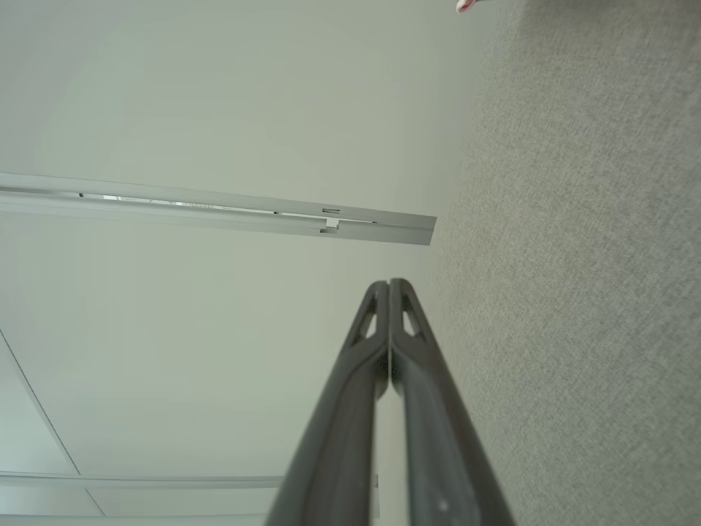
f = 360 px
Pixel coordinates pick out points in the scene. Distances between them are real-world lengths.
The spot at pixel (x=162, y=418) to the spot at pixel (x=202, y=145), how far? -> ~84.9 cm
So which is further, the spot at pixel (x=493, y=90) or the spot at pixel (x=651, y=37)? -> The spot at pixel (x=493, y=90)
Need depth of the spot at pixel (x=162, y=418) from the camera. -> ~110.5 cm
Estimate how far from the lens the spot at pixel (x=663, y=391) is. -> ~12.6 cm
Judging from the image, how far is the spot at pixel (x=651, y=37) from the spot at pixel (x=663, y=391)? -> ~14.7 cm
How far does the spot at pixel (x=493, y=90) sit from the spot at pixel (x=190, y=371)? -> ~99.7 cm
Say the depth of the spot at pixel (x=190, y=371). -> ~100.1 cm
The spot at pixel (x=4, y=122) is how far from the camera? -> ~66.2 cm
